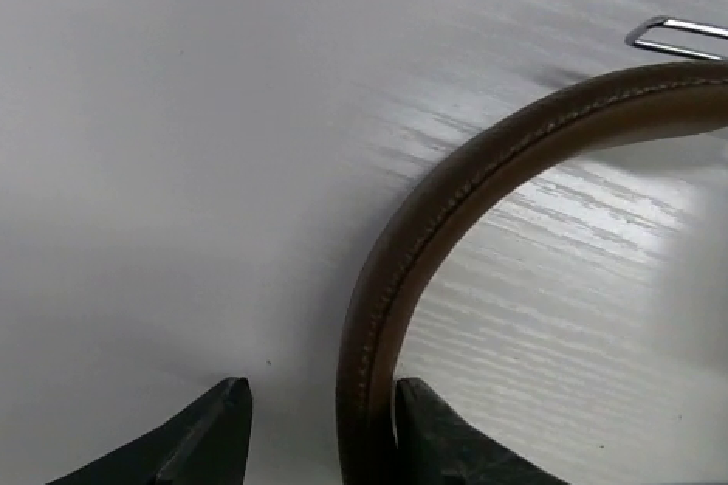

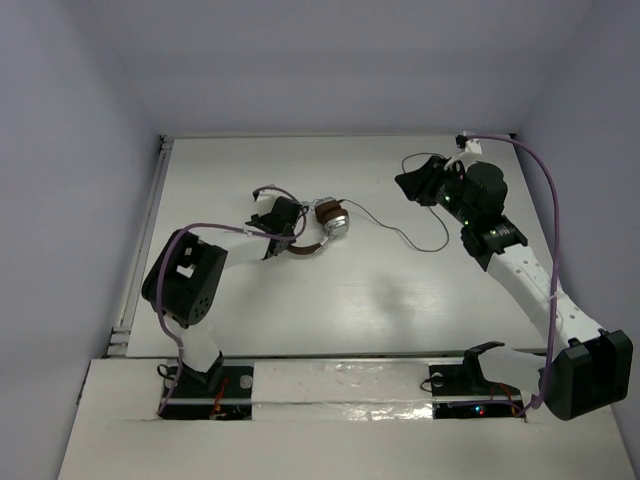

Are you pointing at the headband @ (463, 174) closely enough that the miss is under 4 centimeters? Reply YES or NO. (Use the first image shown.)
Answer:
NO
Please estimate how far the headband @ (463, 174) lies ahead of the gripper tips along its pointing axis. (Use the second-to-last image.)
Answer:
2.0 centimeters
